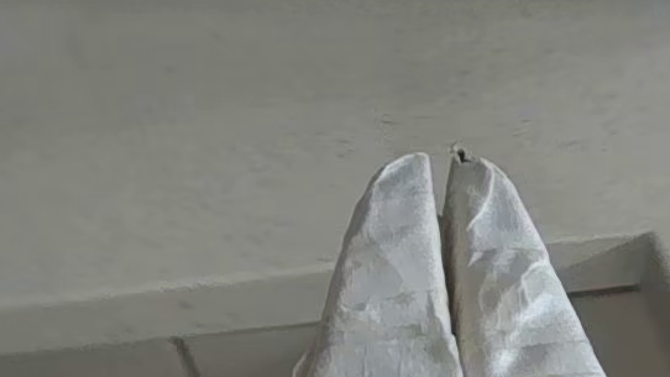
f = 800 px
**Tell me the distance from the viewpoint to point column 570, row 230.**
around 34.9 cm

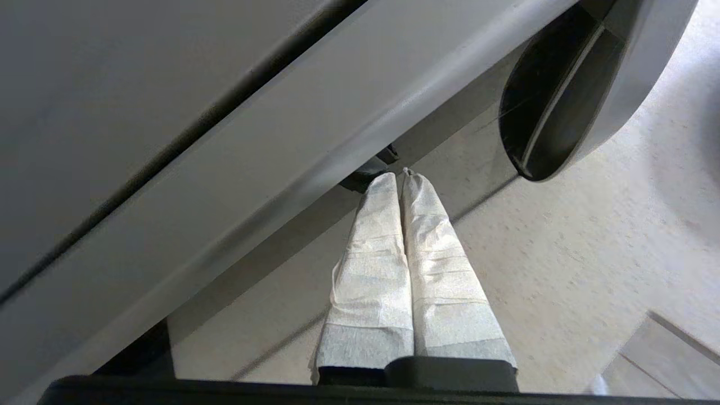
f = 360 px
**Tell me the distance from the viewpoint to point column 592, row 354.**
around 30.4 cm

